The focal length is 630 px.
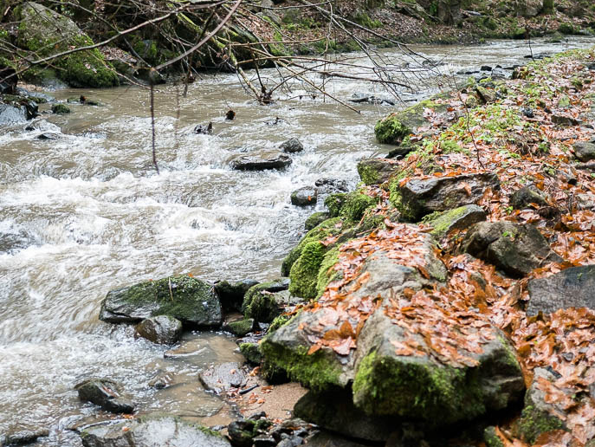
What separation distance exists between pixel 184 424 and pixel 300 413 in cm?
115

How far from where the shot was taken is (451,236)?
541cm

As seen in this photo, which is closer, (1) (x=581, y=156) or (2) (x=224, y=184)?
(1) (x=581, y=156)

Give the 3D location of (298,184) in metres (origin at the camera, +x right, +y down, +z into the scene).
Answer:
(0.00, -0.66, 10.75)

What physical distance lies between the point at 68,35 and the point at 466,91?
9248mm

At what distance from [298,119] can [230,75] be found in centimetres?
610

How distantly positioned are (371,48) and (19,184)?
27.9 feet

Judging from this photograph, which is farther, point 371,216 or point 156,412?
point 371,216

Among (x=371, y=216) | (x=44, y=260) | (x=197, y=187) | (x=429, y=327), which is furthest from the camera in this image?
(x=197, y=187)

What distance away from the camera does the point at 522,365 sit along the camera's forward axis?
12.5 ft

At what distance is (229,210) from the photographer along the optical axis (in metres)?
9.73

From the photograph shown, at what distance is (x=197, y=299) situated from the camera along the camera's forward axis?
693cm

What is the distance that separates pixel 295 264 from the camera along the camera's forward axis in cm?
655

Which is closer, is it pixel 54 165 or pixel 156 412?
pixel 156 412

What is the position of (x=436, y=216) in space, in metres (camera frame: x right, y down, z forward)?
(1.28, -0.06, 6.03)

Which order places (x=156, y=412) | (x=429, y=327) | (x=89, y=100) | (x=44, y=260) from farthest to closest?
(x=89, y=100)
(x=44, y=260)
(x=156, y=412)
(x=429, y=327)

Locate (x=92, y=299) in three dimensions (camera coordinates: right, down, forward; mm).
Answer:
(-2422, 893, 7276)

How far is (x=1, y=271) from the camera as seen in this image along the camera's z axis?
787 cm

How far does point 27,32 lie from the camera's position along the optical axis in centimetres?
1582

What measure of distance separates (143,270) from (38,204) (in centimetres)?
284

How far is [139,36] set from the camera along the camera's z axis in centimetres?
1687

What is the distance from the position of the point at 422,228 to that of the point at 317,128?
808 cm

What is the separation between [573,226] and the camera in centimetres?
546
